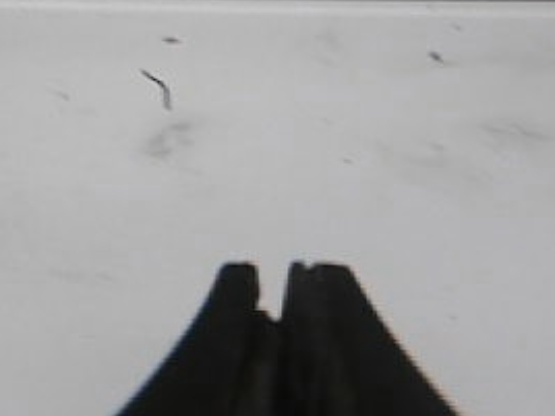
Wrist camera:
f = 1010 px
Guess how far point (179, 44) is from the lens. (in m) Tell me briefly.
I'd say 0.548 m.
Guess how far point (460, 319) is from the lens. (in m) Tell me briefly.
I'd say 0.419 m.
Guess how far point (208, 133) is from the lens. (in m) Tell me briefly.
I'd say 0.495 m.
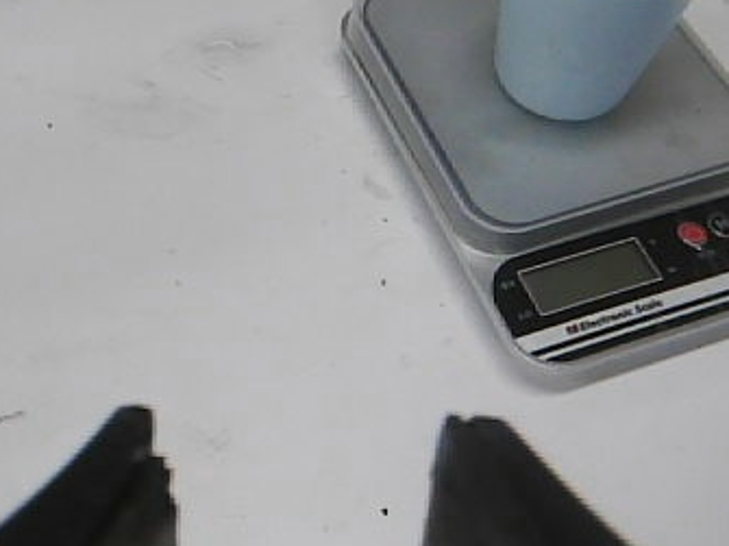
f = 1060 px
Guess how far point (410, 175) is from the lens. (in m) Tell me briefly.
I'd say 0.468 m.
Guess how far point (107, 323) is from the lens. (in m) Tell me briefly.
I'd say 0.414 m.
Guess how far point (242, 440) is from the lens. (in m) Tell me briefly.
I'd say 0.393 m.
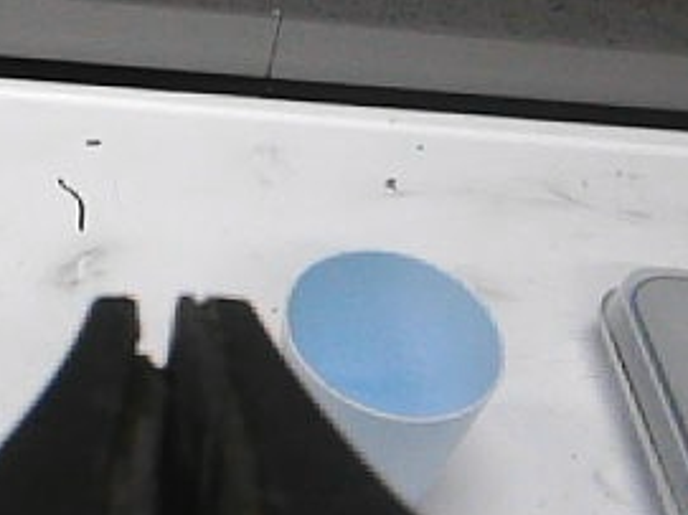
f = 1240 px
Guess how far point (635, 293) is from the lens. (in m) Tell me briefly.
I'd say 0.542 m.
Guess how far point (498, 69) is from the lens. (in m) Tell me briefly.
I'd say 0.662 m.
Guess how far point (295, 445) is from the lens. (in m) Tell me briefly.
I'd say 0.094 m.
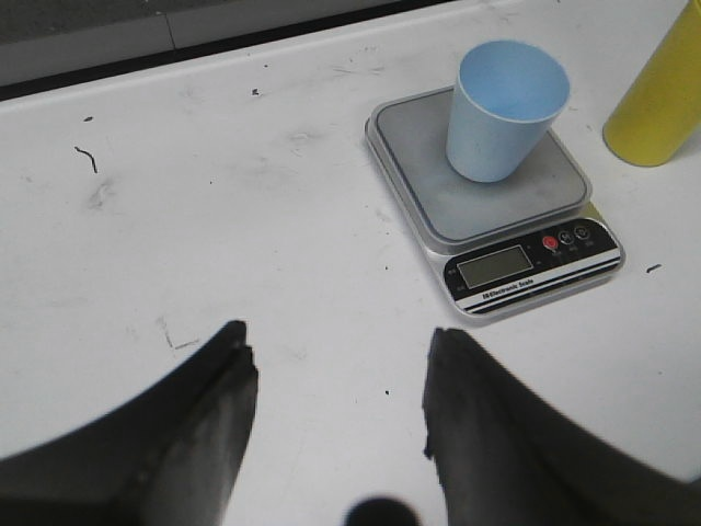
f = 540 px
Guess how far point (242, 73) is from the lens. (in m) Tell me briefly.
I'd say 0.516 m.
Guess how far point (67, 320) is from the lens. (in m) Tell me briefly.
I'd say 0.382 m.
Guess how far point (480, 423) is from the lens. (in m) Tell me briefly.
I'd say 0.093 m.
